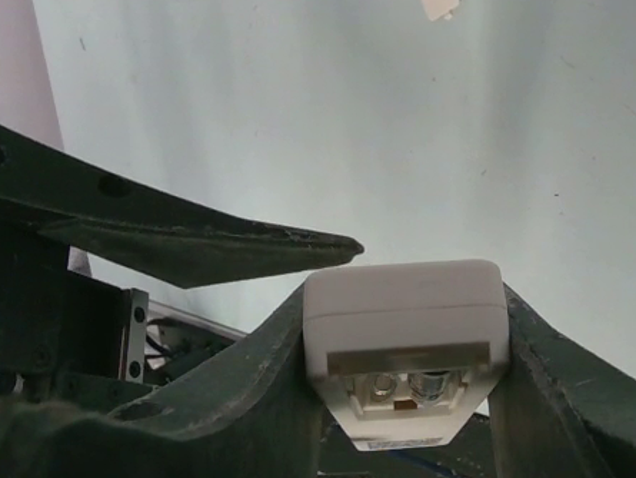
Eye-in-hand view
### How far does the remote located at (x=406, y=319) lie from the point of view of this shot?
Approximately 10.2 centimetres.

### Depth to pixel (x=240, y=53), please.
Pixel (x=240, y=53) sits about 50.1 centimetres away.

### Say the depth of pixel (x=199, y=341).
Maybe 65.0 centimetres.

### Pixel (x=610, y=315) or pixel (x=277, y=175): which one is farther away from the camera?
I'd go with pixel (x=277, y=175).

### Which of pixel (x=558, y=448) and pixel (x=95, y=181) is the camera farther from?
pixel (x=95, y=181)

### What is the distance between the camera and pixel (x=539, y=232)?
It's roughly 36.1 centimetres from the lens.

